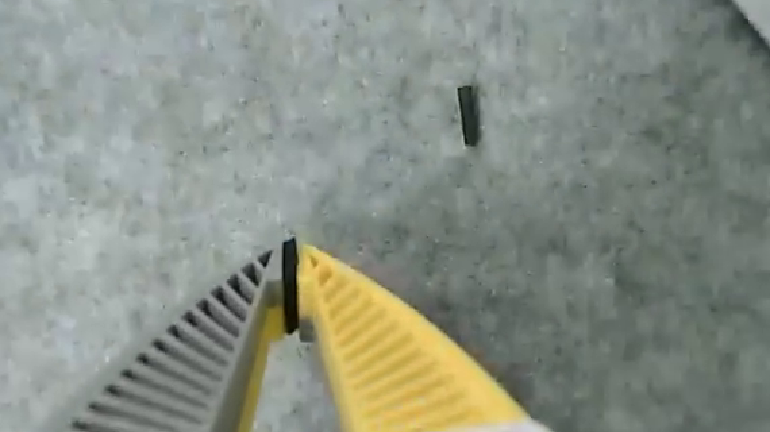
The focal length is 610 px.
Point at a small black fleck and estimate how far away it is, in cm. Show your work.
Pixel: (469, 115)
Edge pixels: (466, 85), (471, 145)
Size in the image = √((471 - 466)² + (145 - 85)²) = 60 px
Real size ≈ 1.3 cm
Distance = focal length · real size / size in the image = 610 · 1.3 / 60 = 13.2 cm
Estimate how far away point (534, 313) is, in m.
0.127
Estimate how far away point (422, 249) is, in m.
0.131
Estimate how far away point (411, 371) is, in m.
0.093
